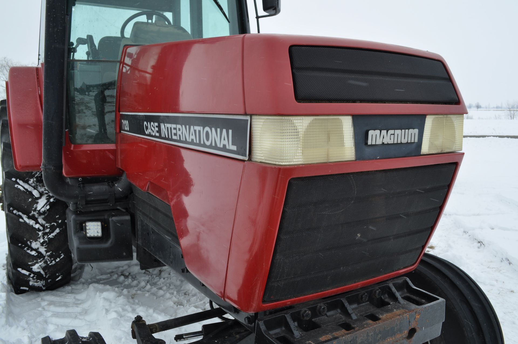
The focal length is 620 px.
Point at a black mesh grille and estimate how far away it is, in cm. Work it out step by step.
Location: (353, 227)
Edge pixels: (269, 272), (453, 174)
Apparent span = √((453 − 269)² + (272 − 174)²) = 208 px
Real span ≈ 59.6 cm
Distance from the camera = focal length × real span ÷ apparent span = 620 × 59.6 ÷ 208 = 177.7 cm
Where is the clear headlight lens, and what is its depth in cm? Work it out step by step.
Location: (301, 139)
Edge pixels: (252, 139), (353, 139)
Apparent span = 353 − 252 = 101 px
Real span ≈ 25.6 cm
Distance from the camera = focal length × real span ÷ apparent span = 620 × 25.6 ÷ 101 = 157.1 cm
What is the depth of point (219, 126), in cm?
166.5
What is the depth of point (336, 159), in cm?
161.5
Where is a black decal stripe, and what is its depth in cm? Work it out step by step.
Location: (193, 131)
Edge pixels: (120, 122), (247, 138)
Apparent span = √((247 − 120)² + (138 − 122)²) = 128 px
Real span ≈ 37.0 cm
Distance from the camera = focal length × real span ÷ apparent span = 620 × 37.0 ÷ 128 = 179.2 cm
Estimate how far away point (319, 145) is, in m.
1.58
